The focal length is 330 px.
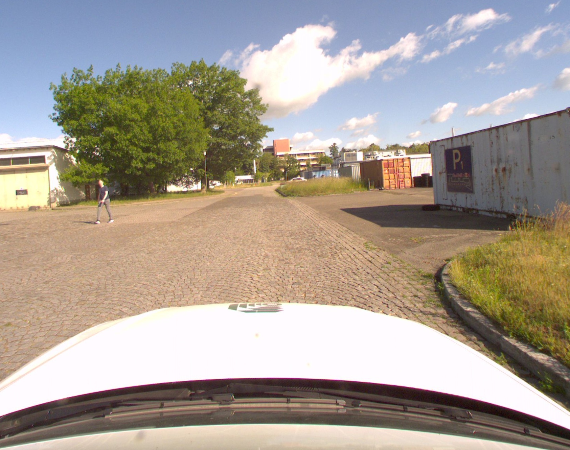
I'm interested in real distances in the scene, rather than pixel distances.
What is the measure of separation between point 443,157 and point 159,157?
94.0ft

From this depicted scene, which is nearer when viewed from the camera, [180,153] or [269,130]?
[180,153]

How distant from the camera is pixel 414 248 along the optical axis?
7040 millimetres

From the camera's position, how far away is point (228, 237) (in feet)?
29.6

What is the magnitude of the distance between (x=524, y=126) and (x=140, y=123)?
98.2ft

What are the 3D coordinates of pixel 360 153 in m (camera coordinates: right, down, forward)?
(13.42, -13.03, 60.68)

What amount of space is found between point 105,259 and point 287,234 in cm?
460

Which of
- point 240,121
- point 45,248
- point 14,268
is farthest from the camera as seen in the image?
point 240,121

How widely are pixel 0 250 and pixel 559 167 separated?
46.6ft

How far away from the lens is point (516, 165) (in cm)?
905

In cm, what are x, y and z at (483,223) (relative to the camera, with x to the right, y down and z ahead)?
(502, -9, 911)

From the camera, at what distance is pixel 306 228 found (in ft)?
33.4

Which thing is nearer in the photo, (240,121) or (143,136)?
(143,136)

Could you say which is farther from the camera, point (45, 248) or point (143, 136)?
point (143, 136)

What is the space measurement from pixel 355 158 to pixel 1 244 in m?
57.1

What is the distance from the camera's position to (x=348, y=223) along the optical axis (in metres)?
10.7

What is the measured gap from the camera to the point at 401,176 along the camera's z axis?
28248 millimetres

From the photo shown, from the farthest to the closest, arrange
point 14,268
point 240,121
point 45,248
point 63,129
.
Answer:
point 240,121 → point 63,129 → point 45,248 → point 14,268

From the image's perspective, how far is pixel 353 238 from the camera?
8599 mm

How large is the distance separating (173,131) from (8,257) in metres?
21.6

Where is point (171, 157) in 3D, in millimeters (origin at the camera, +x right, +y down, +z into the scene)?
(-10381, -5968, 28294)

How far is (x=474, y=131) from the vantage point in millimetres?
10464

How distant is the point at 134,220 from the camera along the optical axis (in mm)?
14549
